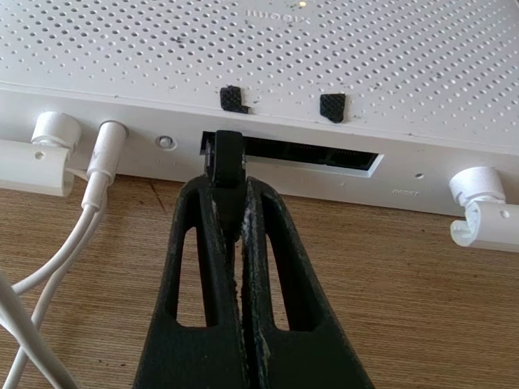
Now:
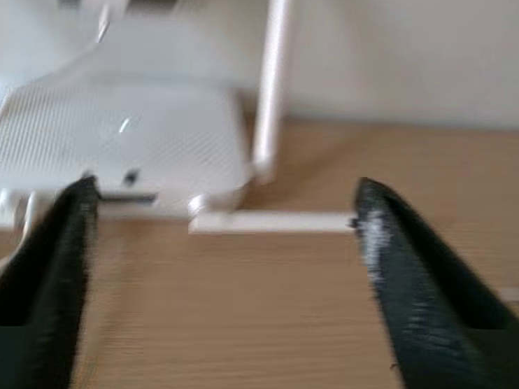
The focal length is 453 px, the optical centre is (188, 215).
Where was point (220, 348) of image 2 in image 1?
out of view
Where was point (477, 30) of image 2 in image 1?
out of view
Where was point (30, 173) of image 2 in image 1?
[106, 81]
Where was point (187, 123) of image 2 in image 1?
[431, 14]
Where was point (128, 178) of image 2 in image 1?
[325, 112]
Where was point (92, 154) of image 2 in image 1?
[240, 54]
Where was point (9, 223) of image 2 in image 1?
[51, 179]
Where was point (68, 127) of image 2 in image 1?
out of view
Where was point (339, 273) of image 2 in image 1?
out of view
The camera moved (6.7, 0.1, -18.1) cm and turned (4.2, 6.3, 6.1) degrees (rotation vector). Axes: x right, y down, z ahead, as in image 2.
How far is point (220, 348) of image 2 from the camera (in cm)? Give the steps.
Same point in image 1: out of view, so can't triangulate
Estimated depth ≈ 29.4 cm
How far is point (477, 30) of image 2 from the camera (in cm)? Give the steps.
Same point in image 1: out of view, so can't triangulate
Estimated depth ≈ 39.0 cm
